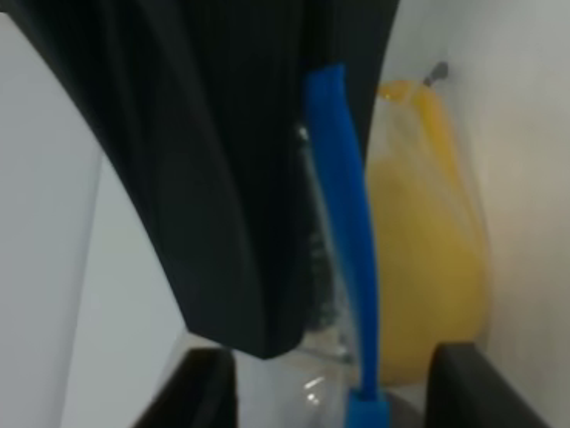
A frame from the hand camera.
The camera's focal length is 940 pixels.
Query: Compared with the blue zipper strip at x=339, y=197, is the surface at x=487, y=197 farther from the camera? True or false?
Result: true
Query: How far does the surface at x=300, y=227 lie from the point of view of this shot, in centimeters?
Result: about 12.9 centimeters
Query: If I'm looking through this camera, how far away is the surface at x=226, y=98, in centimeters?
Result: about 11.2 centimeters
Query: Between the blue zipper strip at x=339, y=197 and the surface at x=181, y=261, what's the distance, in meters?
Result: about 0.028 meters
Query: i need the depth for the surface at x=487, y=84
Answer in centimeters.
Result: about 29.7 centimeters
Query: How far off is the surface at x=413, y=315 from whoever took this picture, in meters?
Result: about 0.245 meters
